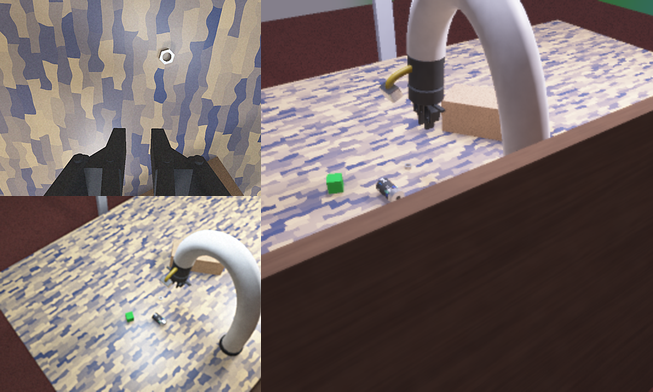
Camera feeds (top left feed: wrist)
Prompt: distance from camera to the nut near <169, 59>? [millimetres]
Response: 200 millimetres.

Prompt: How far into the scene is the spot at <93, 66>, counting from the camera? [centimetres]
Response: 21.1 centimetres.

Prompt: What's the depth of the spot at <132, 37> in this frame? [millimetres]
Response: 194 millimetres.

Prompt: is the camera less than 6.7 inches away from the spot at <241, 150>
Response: No.

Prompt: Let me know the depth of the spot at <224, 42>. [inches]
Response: 7.7 inches.

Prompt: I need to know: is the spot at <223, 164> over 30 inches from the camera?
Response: No.

